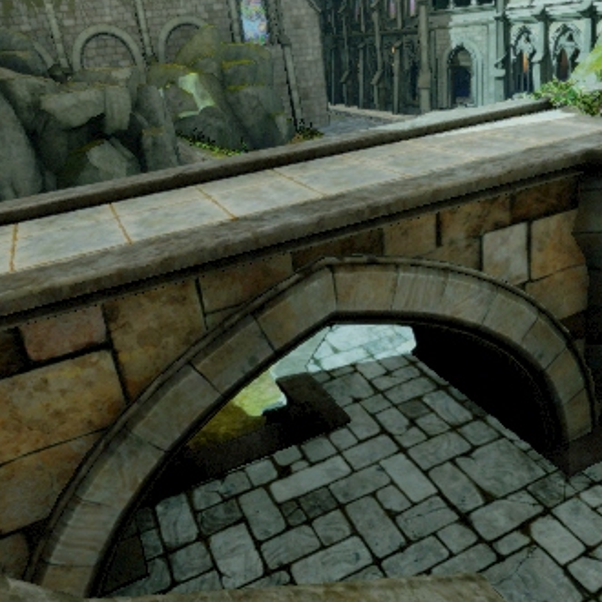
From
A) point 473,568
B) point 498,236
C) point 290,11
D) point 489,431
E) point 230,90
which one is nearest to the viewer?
point 498,236

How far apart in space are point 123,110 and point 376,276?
21.1 meters

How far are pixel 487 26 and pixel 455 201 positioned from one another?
3304 cm

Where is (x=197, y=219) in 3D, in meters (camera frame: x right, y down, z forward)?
(-1.31, -1.07, 7.47)

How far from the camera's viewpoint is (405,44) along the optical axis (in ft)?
124

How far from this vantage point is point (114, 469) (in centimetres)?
636

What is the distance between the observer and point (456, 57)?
36010mm

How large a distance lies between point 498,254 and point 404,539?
4286 millimetres

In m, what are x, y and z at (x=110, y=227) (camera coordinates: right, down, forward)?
(-2.48, -0.99, 7.66)

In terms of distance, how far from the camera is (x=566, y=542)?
26.8ft

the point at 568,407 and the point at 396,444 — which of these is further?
the point at 396,444

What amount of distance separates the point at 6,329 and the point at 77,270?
0.80 m

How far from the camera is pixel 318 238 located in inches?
252

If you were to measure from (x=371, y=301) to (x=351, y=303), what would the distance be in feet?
0.88

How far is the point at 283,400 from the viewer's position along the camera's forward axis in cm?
1319

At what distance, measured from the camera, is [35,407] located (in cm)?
591

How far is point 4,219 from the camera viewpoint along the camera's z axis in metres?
8.24

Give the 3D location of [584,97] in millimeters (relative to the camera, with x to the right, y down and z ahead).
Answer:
(5635, -4057, 11117)

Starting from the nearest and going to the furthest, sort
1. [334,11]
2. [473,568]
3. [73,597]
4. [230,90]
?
[73,597], [473,568], [230,90], [334,11]

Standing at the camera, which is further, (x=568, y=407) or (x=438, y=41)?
(x=438, y=41)

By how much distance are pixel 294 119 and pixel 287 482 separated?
108ft

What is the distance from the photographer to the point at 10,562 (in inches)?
253
